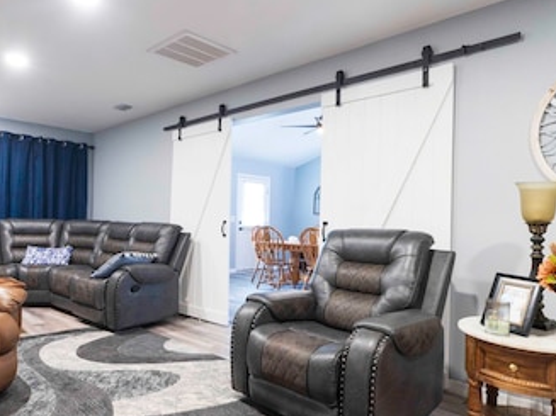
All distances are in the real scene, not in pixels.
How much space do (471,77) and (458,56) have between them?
0.16m

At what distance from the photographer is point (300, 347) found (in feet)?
6.79

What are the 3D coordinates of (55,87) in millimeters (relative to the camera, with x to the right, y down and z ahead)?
(-2283, -1222, 4046)

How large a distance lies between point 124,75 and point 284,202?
577 centimetres

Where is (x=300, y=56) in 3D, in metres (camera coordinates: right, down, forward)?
(0.14, -1.21, 3.45)

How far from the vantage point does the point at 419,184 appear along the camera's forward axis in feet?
9.65

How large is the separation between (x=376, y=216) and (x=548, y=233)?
0.98 metres

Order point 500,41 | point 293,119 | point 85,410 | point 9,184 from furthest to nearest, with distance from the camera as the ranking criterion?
1. point 293,119
2. point 9,184
3. point 500,41
4. point 85,410

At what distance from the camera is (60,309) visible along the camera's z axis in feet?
14.1

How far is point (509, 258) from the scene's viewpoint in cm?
259

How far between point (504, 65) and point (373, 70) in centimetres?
83

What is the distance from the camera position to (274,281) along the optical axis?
6.65m

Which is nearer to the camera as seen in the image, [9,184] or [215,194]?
[215,194]

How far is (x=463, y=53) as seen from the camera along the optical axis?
2.80m

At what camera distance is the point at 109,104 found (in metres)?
4.68

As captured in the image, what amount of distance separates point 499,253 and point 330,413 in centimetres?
141

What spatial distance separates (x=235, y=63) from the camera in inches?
140

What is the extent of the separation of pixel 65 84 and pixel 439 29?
10.8 feet

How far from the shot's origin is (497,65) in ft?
8.88

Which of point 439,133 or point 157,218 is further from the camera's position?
point 157,218

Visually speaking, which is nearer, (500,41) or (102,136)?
(500,41)

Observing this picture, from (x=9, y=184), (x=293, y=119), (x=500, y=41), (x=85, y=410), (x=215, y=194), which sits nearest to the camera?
(x=85, y=410)

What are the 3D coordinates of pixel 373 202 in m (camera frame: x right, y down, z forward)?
(0.65, -0.03, 3.12)
